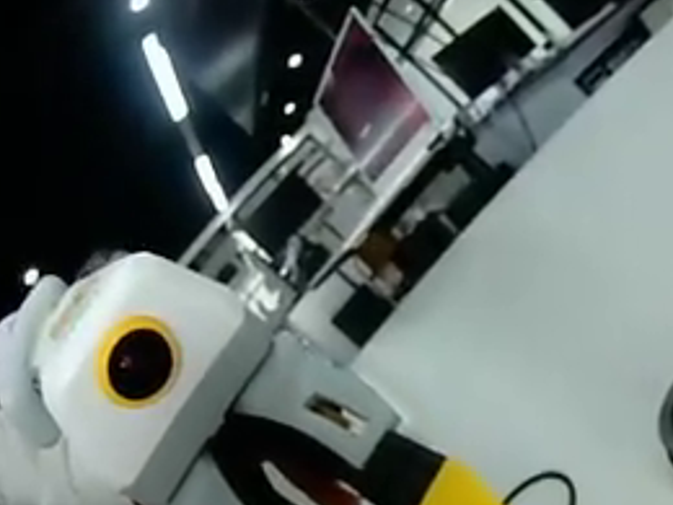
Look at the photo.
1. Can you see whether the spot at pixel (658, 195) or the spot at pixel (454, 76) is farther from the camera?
the spot at pixel (454, 76)
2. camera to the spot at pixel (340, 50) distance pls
88.2 cm
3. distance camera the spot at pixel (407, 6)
468.4 cm
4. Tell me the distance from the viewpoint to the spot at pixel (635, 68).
65.7 cm
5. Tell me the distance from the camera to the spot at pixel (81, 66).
283.1 cm
